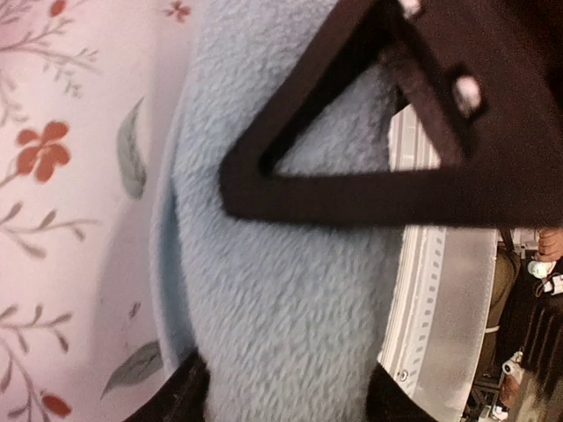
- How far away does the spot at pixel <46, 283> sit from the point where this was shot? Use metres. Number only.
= 0.07
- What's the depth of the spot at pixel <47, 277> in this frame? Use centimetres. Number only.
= 7
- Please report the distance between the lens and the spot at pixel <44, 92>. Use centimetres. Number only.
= 6
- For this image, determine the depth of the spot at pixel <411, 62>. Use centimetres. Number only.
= 5
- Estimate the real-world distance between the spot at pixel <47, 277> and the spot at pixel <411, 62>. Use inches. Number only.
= 4
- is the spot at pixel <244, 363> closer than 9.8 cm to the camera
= Yes
